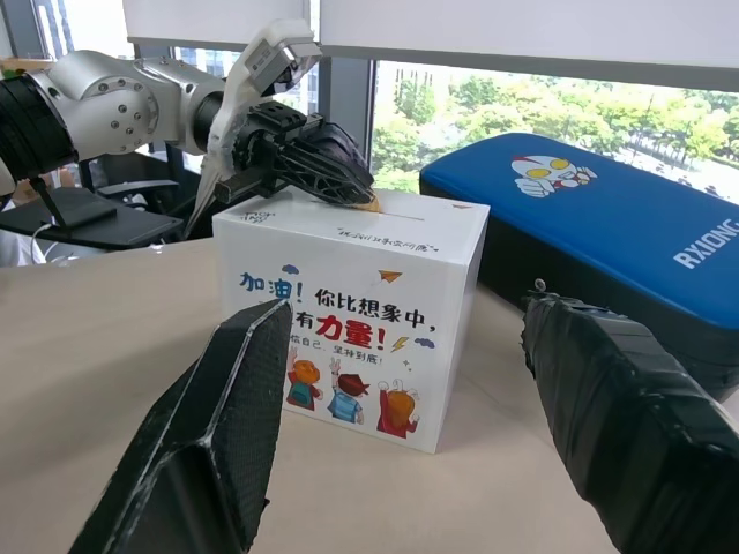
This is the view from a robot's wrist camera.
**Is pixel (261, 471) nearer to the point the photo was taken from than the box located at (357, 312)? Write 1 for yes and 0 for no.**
1

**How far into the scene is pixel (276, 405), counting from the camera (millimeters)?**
I'd estimate 89 mm.

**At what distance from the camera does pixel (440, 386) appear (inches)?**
11.1 in.

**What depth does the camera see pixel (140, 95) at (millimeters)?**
I'd estimate 321 mm.

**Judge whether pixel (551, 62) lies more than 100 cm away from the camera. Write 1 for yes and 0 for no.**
0

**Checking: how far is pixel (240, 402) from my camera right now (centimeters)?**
I'd estimate 7.0 cm.

